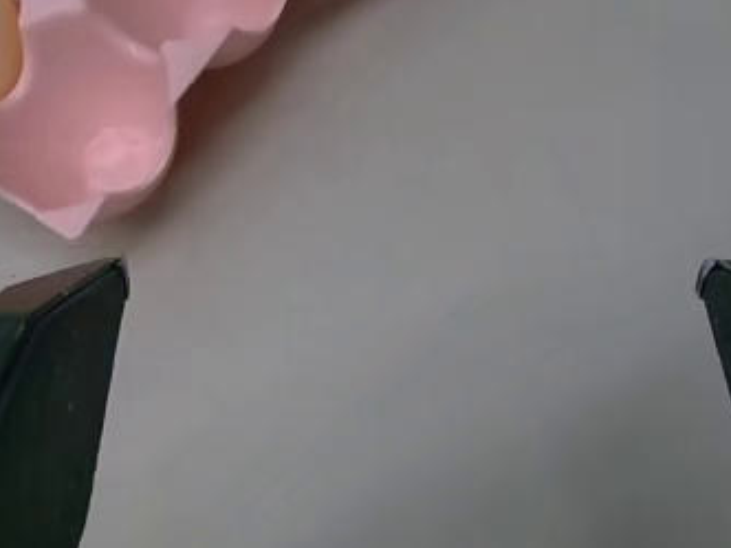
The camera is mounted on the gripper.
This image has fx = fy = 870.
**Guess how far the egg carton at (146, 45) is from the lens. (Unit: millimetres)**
197 millimetres

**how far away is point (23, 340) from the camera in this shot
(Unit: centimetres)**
7.1 centimetres

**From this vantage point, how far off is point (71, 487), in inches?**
3.2 inches

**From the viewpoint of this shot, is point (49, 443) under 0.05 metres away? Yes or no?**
No

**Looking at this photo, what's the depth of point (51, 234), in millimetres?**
202 millimetres

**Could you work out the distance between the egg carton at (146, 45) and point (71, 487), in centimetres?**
13.9 centimetres

